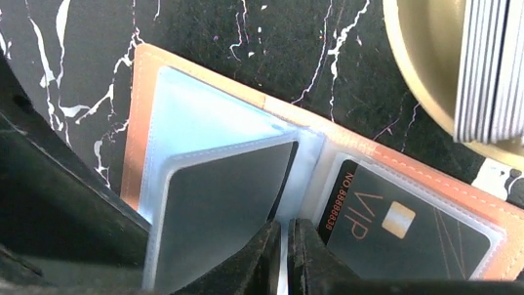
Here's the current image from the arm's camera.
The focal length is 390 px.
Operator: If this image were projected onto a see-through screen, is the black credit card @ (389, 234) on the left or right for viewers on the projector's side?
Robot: right
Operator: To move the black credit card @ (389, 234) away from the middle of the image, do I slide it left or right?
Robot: right
